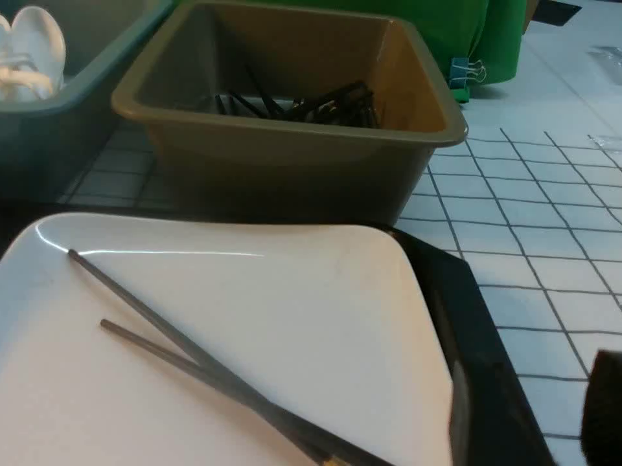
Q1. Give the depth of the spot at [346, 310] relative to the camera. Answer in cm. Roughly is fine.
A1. 34

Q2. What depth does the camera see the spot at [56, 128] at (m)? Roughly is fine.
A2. 0.39

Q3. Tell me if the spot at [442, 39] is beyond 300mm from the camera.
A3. Yes.

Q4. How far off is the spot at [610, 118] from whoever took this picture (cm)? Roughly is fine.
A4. 64

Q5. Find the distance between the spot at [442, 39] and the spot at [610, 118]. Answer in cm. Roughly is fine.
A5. 20

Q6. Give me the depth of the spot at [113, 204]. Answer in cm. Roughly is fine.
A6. 43

